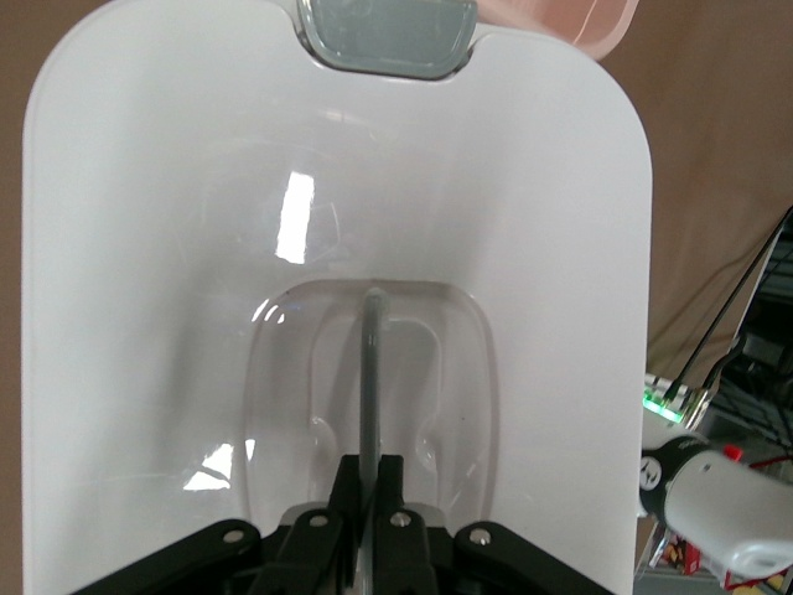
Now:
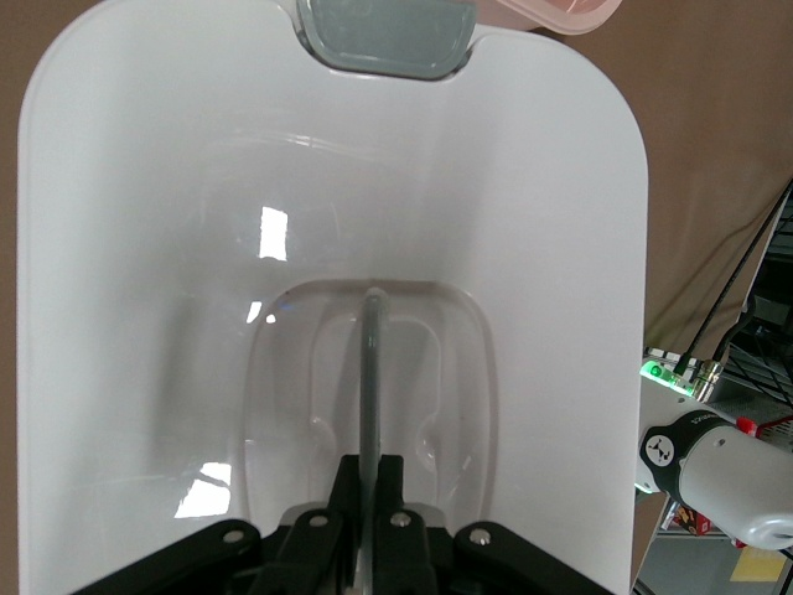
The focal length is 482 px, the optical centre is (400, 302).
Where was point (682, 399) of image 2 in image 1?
[670, 425]
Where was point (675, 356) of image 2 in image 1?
[666, 382]
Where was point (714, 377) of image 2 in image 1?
[703, 405]
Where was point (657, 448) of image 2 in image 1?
[644, 470]
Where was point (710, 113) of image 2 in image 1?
[706, 149]
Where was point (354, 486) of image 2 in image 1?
on the gripper
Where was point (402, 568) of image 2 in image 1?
on the gripper
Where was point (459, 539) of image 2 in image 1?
on the gripper
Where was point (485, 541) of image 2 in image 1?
on the gripper
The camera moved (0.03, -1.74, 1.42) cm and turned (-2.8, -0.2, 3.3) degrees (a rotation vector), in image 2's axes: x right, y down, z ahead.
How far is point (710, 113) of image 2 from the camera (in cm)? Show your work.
Same point in image 1: (706, 149)
Lens distortion: small
Corrected for the turn = (706, 149) rotated by (2.8, 0.2, -3.3) degrees = (704, 104)
Shift in y = 104 - 113 = -9 px, too small to triangulate
Depth ≈ 64.8 cm
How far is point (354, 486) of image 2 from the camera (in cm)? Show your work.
Same point in image 1: it moves with the camera, so can't triangulate
Depth ≈ 14.0 cm
